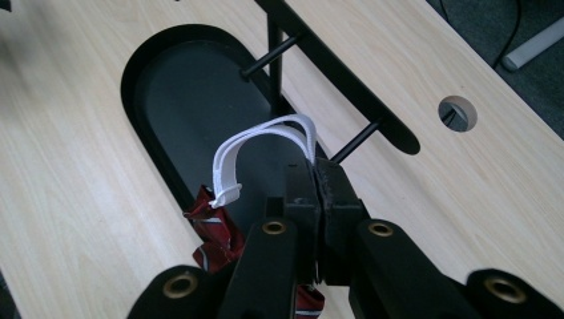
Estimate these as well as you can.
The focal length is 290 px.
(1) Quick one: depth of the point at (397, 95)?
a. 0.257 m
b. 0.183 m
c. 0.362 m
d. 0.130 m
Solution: c. 0.362 m
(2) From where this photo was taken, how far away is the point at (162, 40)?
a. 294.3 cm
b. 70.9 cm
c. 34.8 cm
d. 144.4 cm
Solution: c. 34.8 cm
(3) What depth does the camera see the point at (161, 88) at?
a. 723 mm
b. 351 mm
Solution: b. 351 mm
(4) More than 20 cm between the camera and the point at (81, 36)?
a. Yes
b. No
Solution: a. Yes
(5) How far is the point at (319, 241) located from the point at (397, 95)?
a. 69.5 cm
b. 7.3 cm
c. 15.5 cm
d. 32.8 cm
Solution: d. 32.8 cm
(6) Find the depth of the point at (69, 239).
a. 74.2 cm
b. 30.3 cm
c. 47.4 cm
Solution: b. 30.3 cm
